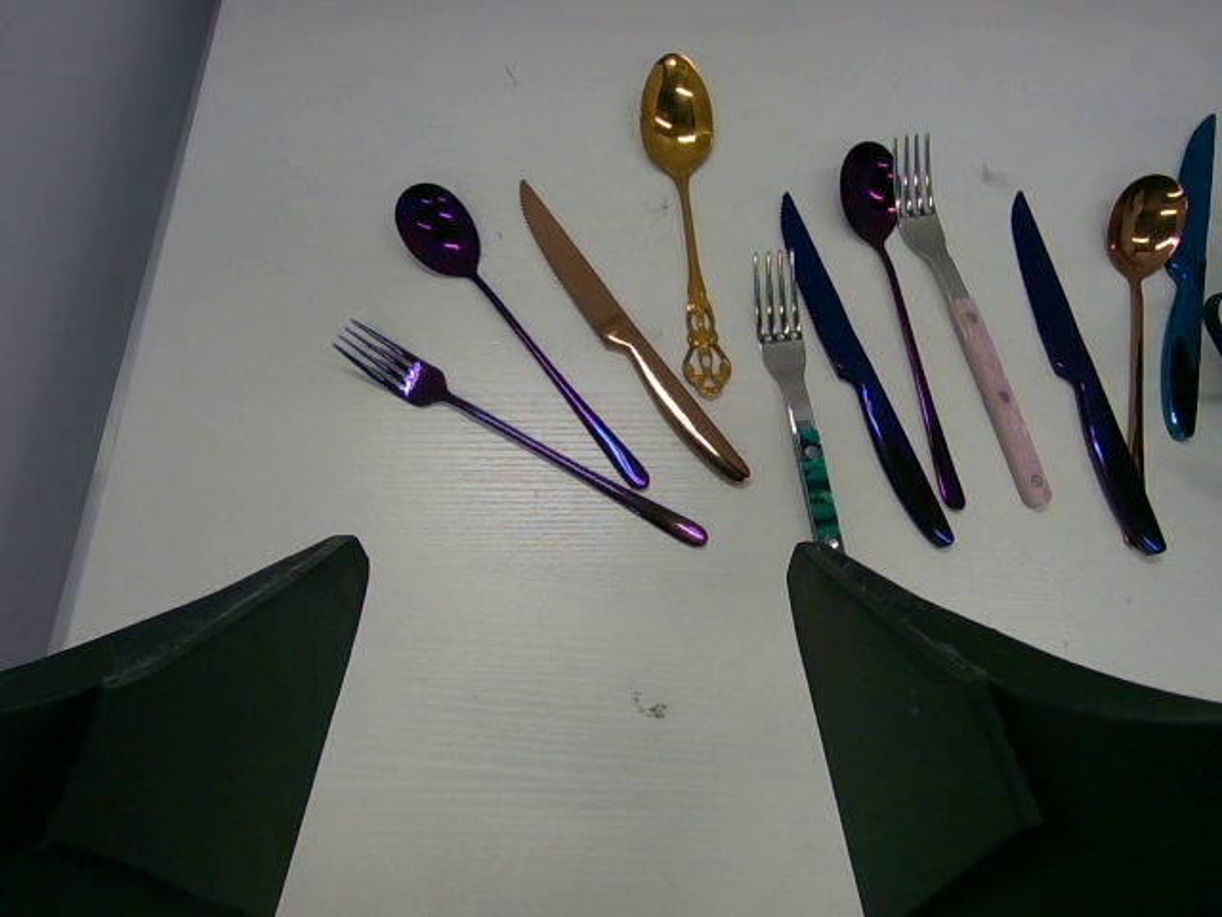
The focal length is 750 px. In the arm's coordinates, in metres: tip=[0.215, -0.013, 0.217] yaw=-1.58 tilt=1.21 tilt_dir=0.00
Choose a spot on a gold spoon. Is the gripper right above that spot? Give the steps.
Gold spoon: at (676, 109)
Where the gripper would land: (594, 651)
Offset right in the image: about 0.043 m
Offset up in the image: about 0.293 m
Image right, in the arm's axes = (cos(yaw), sin(yaw)) = (cos(-1.58), sin(-1.58)) = (-0.009, -1.000)
Image up, in the arm's axes = (-sin(yaw), cos(yaw)) = (1.000, -0.009)
Move = offset right * image right + offset up * image up = 0.043 * (-0.009, -1.000) + 0.293 * (1.000, -0.009) = (0.293, -0.046) m
Goal = tip + move = (0.215, -0.013) + (0.293, -0.046) = (0.508, -0.059) m
Length of the move = sqrt(0.293^2 + (-0.046)^2) = 0.297 m
Lined up (within 0.02 m)? 0.297 >= 0.02, so no
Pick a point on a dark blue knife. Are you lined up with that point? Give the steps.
Dark blue knife: at (825, 306)
Where the gripper would land: (594, 651)
Offset right in the image: about 0.123 m
Offset up in the image: about 0.181 m
Image right, in the arm's axes = (cos(yaw), sin(yaw)) = (cos(-1.58), sin(-1.58)) = (-0.009, -1.000)
Image up, in the arm's axes = (-sin(yaw), cos(yaw)) = (1.000, -0.009)
Move = offset right * image right + offset up * image up = 0.123 * (-0.009, -1.000) + 0.181 * (1.000, -0.009) = (0.180, -0.125) m
Goal = tip + move = (0.215, -0.013) + (0.180, -0.125) = (0.395, -0.138) m
Length of the move = sqrt(0.180^2 + (-0.125)^2) = 0.219 m
Lined up (within 0.02 m)? 0.219 >= 0.02, so no
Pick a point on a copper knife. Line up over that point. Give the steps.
Copper knife: at (592, 297)
Where the gripper would land: (594, 651)
Offset right in the image: about -0.003 m
Offset up in the image: about 0.187 m
Image right, in the arm's axes = (cos(yaw), sin(yaw)) = (cos(-1.58), sin(-1.58)) = (-0.009, -1.000)
Image up, in the arm's axes = (-sin(yaw), cos(yaw)) = (1.000, -0.009)
Move = offset right * image right + offset up * image up = -0.003 * (-0.009, -1.000) + 0.187 * (1.000, -0.009) = (0.187, 0.001) m
Goal = tip + move = (0.215, -0.013) + (0.187, 0.001) = (0.402, -0.012) m
Length of the move = sqrt(0.187^2 + 0.001^2) = 0.187 m
Already lined up (within 0.02 m)? 0.187 >= 0.02, so no
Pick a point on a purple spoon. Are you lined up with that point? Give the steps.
Purple spoon: at (440, 234)
Where the gripper would land: (594, 651)
Offset right in the image: about -0.085 m
Offset up in the image: about 0.215 m
Image right, in the arm's axes = (cos(yaw), sin(yaw)) = (cos(-1.58), sin(-1.58)) = (-0.009, -1.000)
Image up, in the arm's axes = (-sin(yaw), cos(yaw)) = (1.000, -0.009)
Move = offset right * image right + offset up * image up = -0.085 * (-0.009, -1.000) + 0.215 * (1.000, -0.009) = (0.216, 0.083) m
Goal = tip + move = (0.215, -0.013) + (0.216, 0.083) = (0.431, 0.070) m
Length of the move = sqrt(0.216^2 + 0.083^2) = 0.231 m
Lined up (within 0.02 m)? 0.231 >= 0.02, so no
